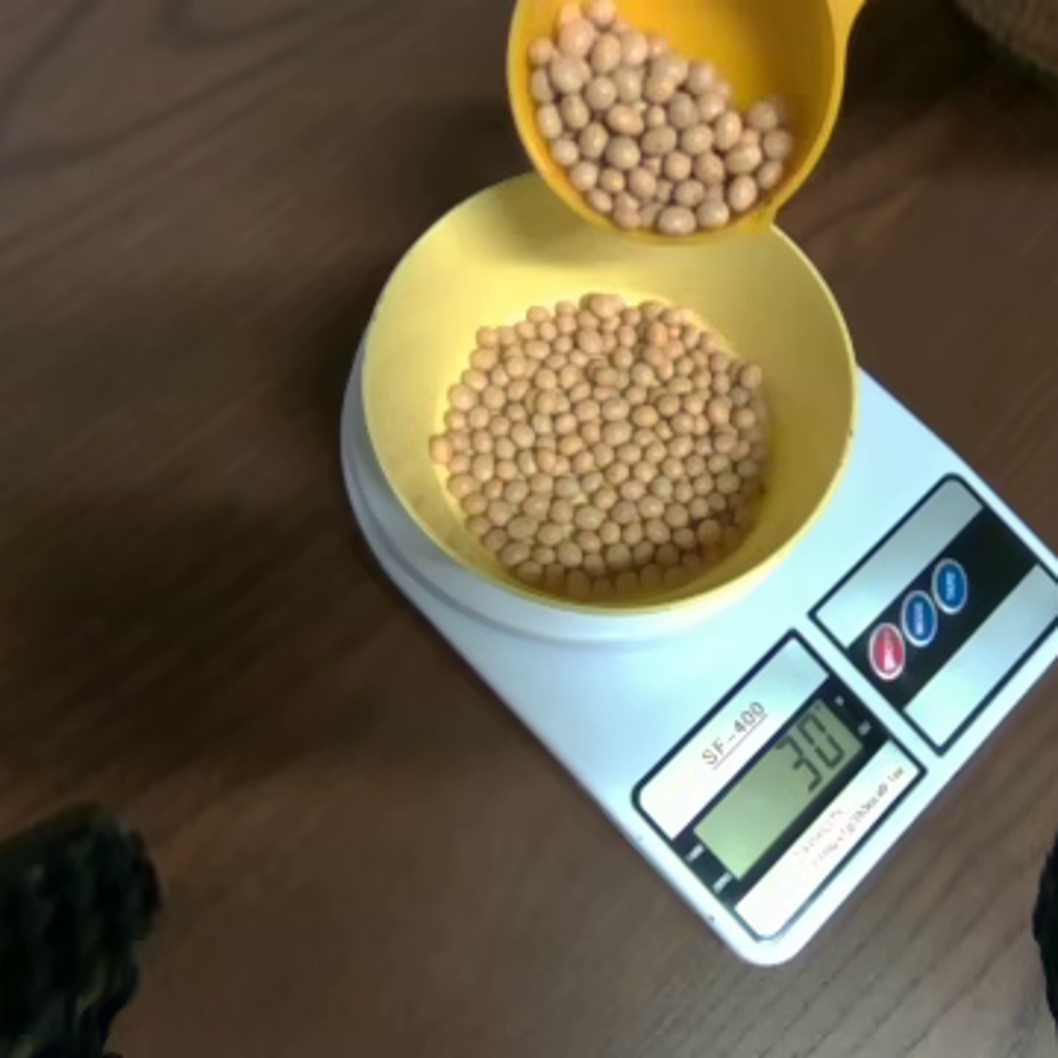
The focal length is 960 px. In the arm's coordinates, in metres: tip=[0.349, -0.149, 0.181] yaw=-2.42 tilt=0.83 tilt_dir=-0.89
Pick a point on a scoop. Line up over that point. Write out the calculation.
Scoop: pixel (668, 119)
Spot straight below the gripper: (568, 892)
Gap right in the picture ≈ 0.017 m
Gap up in the picture ≈ 0.151 m
Picture right, in the arm's axes = (cos(yaw), sin(yaw)) = (cos(-2.42), sin(-2.42)) = (-0.751, -0.661)
Picture up, in the arm's axes = (-sin(yaw), cos(yaw)) = (0.661, -0.751)
Move = gap right · picture right + gap up · picture up = 0.017 · (-0.751, -0.661) + 0.151 · (0.661, -0.751) = (0.087, -0.125) m
Target = tip + move = (0.349, -0.149) + (0.087, -0.125) = (0.436, -0.274) m
Length of the move = √(0.087² + (-0.125)²) = 0.152 m
Lined up to begin with (within 0.02 m)? 0.152 ≥ 0.02, so no
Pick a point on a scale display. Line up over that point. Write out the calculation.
Scale display: pixel (789, 768)
Spot straight below the gripper: (568, 892)
Gap right in the picture ≈ 0.061 m
Gap up in the picture ≈ 0.033 m
Picture right, in the arm's axes = (cos(yaw), sin(yaw)) = (cos(-2.42), sin(-2.42)) = (-0.751, -0.661)
Picture up, in the arm's axes = (-sin(yaw), cos(yaw)) = (0.661, -0.751)
Move = gap right · picture right + gap up · picture up = 0.061 · (-0.751, -0.661) + 0.033 · (0.661, -0.751) = (-0.024, -0.065) m
Target = tip + move = (0.349, -0.149) + (-0.024, -0.065) = (0.325, -0.214) m
Length of the move = √((-0.024)² + (-0.065)²) = 0.069 m
Lined up to begin with (within 0.02 m)? 0.069 ≥ 0.02, so no
